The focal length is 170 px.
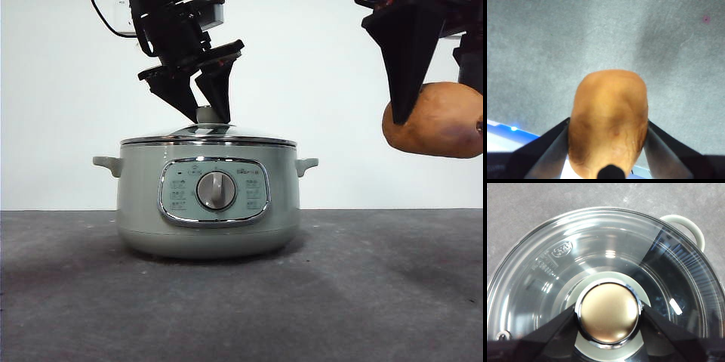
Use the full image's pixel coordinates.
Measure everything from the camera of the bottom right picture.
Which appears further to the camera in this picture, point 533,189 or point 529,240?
point 533,189

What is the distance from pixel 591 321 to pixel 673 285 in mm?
106

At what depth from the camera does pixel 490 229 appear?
34.8 cm

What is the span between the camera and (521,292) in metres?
0.153

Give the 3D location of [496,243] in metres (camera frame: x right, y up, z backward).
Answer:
(-0.225, 0.057, -0.339)

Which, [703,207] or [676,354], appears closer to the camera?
[676,354]

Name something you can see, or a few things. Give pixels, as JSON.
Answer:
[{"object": "lid", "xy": [598, 257]}]

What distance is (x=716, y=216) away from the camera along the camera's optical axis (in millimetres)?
362

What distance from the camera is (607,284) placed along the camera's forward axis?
114 mm

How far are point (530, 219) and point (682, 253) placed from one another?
315mm

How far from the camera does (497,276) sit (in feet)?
0.477

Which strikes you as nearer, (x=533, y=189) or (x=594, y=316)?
(x=594, y=316)

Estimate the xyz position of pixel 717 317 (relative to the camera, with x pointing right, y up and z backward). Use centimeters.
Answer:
(10.1, -4.2, -15.9)

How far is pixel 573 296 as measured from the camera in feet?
0.425

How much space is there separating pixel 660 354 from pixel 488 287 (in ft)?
0.464

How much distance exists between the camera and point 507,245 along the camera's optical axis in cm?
33.8

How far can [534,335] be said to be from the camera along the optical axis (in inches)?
3.35

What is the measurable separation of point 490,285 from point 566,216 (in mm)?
91
